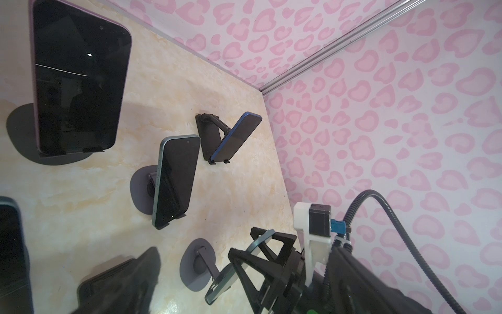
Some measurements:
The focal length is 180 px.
**Question:** What move, in m along the camera axes (x right, y down, z forward), would bring the gripper's fingertips exactly to the blue phone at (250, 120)?
**Answer:** 0.013, -0.125, 0.289

